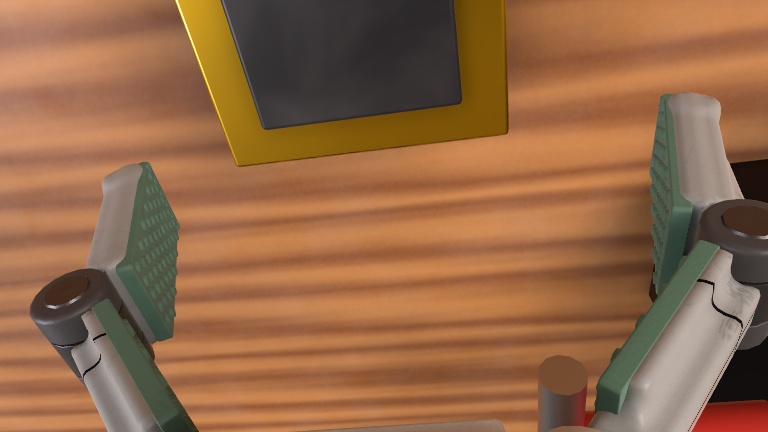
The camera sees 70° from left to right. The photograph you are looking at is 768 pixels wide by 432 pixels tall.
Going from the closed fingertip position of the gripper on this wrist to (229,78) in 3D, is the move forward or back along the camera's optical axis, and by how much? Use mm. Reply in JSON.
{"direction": "forward", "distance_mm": 43}

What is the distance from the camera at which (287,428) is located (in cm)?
43.0

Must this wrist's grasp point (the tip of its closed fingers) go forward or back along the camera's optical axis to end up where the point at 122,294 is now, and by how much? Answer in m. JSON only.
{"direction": "back", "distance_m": 0.034}

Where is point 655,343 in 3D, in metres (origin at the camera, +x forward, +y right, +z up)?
(0.083, 0.041, -0.019)

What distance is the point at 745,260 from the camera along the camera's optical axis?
9.4 cm

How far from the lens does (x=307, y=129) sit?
0.213 meters

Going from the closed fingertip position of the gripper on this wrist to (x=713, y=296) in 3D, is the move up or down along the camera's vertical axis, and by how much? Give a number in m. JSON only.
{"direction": "down", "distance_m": 0.028}

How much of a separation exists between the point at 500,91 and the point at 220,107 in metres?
0.104

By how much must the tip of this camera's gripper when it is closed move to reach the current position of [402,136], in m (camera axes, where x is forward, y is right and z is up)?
(0.056, 0.003, 0.016)

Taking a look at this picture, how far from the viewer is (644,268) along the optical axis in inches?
12.55

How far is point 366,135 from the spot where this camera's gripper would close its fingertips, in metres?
0.059

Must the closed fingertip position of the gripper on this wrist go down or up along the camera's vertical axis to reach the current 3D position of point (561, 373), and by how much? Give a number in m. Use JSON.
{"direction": "down", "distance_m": 0.066}

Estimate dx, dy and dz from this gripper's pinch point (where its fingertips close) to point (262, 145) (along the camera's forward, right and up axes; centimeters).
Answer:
(6.0, -5.2, 1.3)

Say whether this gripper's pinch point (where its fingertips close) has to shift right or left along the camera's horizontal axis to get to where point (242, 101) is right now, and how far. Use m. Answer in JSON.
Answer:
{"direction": "left", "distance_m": 0.057}

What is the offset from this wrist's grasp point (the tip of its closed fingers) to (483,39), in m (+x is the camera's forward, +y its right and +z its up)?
(0.032, 0.030, 0.046)

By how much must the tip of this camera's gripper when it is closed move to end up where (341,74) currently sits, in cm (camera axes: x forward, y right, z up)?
(3.7, -1.9, 3.5)

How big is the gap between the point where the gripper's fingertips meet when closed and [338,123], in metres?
0.061

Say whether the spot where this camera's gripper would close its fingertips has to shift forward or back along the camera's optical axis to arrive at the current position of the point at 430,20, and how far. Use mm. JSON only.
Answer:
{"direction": "forward", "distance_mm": 25}

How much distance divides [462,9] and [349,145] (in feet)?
0.216
